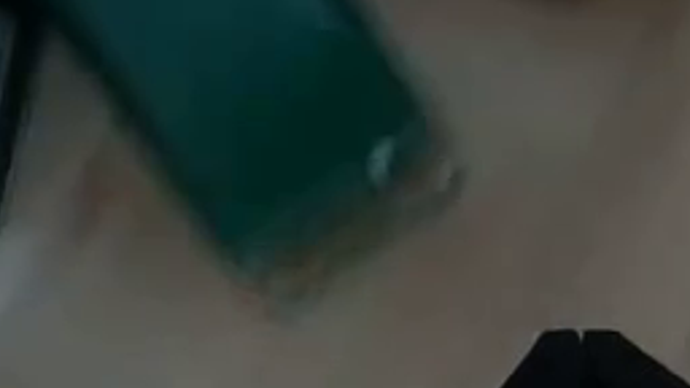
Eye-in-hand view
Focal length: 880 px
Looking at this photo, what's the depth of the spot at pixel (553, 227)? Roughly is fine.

19 centimetres

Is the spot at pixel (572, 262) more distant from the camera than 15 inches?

No

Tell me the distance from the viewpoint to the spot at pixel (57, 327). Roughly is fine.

19 centimetres

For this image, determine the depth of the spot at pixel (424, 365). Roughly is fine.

19 centimetres

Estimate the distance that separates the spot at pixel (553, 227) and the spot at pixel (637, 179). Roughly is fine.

2 centimetres

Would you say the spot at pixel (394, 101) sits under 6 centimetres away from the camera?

No

